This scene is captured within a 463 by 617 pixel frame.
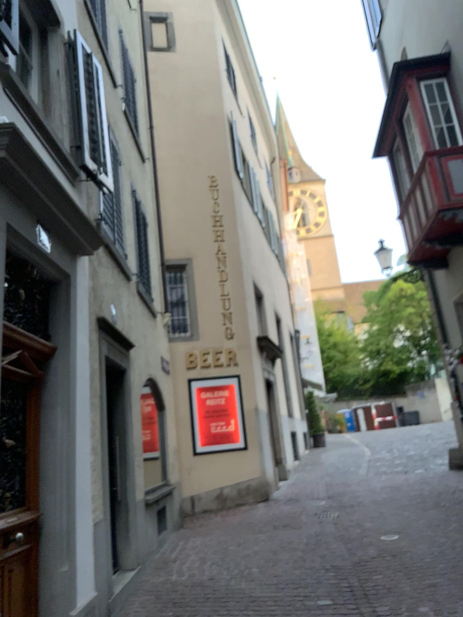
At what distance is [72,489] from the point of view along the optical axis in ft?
11.4

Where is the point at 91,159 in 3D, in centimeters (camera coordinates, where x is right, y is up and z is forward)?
(-117, 123, 433)

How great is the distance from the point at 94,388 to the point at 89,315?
579mm

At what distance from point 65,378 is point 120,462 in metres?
1.59

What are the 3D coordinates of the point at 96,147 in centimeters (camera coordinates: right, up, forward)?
(-116, 137, 443)

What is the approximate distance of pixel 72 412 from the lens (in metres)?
3.56

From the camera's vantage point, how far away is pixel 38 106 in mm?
4031

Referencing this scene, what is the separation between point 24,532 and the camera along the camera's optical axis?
2949mm

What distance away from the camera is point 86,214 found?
4.05 metres

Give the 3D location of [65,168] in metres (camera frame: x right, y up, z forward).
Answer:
(-1.23, 1.01, 3.80)

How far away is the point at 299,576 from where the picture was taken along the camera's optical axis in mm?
4750

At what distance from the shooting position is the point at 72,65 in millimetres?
4406

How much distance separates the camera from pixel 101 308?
4613 millimetres

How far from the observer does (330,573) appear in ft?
15.5

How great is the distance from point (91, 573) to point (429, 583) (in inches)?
107
